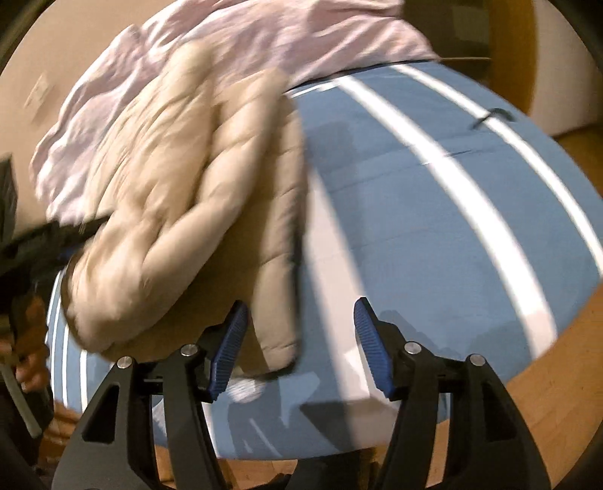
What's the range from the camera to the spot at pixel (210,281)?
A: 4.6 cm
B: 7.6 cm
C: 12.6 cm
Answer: C: 12.6 cm
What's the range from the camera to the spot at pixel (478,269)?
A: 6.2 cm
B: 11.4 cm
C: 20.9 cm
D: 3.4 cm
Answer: B: 11.4 cm
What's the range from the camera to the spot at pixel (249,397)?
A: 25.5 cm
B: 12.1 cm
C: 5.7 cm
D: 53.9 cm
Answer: B: 12.1 cm
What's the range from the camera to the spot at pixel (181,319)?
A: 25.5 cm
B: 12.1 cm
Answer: B: 12.1 cm
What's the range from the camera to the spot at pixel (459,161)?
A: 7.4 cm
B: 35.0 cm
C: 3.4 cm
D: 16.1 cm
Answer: D: 16.1 cm
